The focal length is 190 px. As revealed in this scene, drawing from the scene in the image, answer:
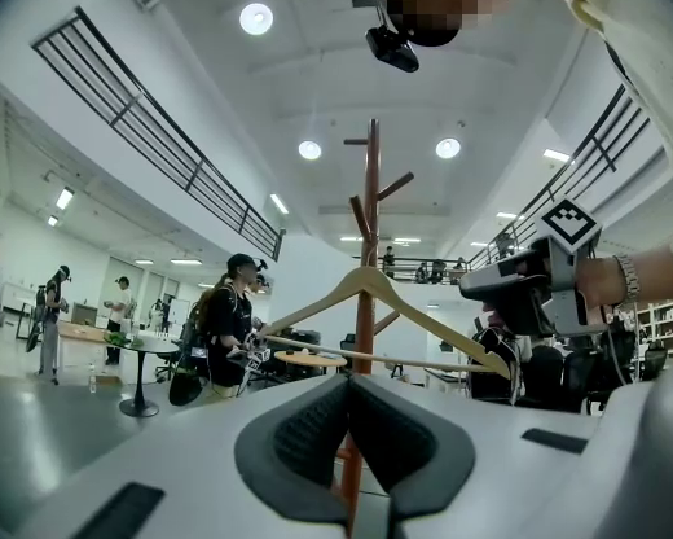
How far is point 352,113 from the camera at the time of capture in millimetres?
3822

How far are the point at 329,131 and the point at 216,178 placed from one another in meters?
2.800

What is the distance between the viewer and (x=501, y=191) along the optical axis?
4.532m

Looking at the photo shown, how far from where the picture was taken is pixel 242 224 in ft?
13.773

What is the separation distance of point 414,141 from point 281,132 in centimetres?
329.4

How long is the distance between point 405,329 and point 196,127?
6.161m

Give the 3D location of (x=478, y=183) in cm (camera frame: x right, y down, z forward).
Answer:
(411.4, -259.6, 473.3)

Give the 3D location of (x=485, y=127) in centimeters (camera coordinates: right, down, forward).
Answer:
(340.7, -337.7, 330.6)

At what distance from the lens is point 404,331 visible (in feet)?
15.222

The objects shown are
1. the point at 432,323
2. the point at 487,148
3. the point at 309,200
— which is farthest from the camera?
the point at 309,200

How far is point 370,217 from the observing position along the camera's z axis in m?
0.431

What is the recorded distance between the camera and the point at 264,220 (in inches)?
197.04

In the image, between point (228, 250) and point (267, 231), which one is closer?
point (228, 250)

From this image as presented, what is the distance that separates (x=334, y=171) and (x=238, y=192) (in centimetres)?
270.8

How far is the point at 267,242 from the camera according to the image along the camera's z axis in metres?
5.358

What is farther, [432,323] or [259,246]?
[259,246]

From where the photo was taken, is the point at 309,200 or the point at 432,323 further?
the point at 309,200

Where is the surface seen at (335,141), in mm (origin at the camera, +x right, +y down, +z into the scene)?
(-45, -3233, 4515)

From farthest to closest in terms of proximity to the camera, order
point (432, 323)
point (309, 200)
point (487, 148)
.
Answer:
1. point (309, 200)
2. point (487, 148)
3. point (432, 323)

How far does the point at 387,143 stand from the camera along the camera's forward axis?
4373mm

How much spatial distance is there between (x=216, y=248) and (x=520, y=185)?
314.27 inches

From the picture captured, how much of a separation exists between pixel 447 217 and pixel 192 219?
23.807 ft

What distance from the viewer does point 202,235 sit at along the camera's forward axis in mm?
3195
